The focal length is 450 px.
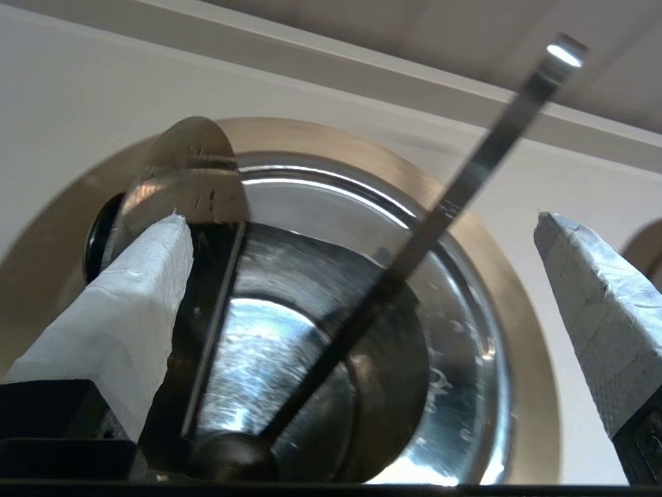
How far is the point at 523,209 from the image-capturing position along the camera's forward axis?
1.096 feet

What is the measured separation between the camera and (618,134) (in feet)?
1.161

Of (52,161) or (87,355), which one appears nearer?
(87,355)

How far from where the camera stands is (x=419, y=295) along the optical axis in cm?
27.5

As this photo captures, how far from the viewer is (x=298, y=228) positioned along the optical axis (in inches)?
10.49

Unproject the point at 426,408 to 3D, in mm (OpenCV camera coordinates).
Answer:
(51, 86, 239)

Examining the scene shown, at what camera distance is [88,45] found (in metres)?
0.289

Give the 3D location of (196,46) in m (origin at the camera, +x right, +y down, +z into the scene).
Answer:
(-0.089, -0.134, 0.297)

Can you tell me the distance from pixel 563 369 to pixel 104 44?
0.361m

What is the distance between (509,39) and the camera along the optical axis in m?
0.310

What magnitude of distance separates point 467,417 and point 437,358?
0.035 m

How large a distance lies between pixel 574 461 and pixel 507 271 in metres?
0.116

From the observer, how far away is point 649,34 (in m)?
0.303

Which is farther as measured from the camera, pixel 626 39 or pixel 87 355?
pixel 626 39

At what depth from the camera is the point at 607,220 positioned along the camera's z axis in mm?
352

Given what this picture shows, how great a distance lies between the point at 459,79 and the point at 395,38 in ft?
0.181

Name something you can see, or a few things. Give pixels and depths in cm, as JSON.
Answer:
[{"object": "black dome knob", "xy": [228, 456], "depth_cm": 20.1}]

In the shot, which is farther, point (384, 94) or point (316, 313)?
point (384, 94)
